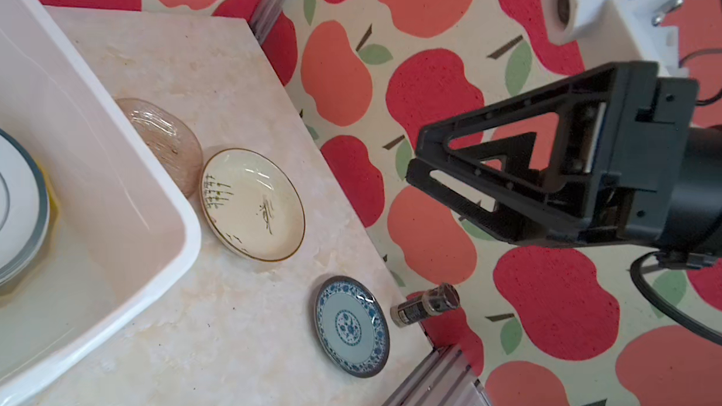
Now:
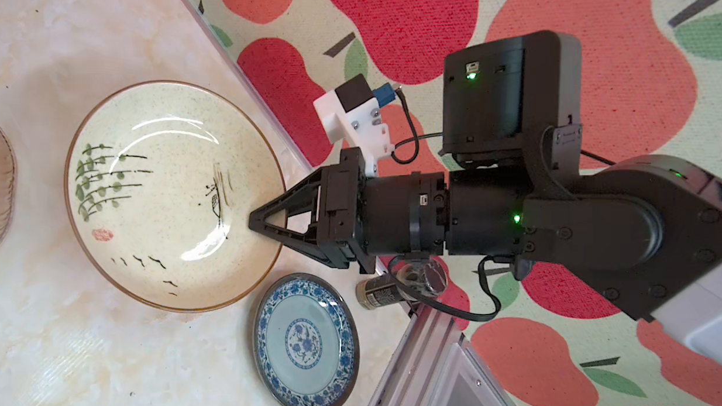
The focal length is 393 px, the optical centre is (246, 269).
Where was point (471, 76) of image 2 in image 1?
moved
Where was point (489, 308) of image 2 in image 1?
[500, 352]
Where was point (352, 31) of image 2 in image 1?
[403, 134]
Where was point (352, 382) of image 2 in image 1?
[381, 367]
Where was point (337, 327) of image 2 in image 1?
[374, 327]
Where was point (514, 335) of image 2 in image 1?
[520, 380]
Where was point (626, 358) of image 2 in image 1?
[612, 399]
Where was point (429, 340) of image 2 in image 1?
[446, 373]
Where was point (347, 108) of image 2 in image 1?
moved
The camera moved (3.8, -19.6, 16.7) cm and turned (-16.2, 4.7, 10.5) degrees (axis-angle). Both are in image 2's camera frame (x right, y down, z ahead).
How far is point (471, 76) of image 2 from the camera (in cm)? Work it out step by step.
Match in image 1: it moved, so can't triangulate
Depth by eye ≈ 23.6 cm
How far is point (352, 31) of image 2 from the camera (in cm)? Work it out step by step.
Match in image 1: (403, 134)
Lens distortion: small, but non-square pixels can throw off triangulation
Depth by eye ≈ 45.8 cm
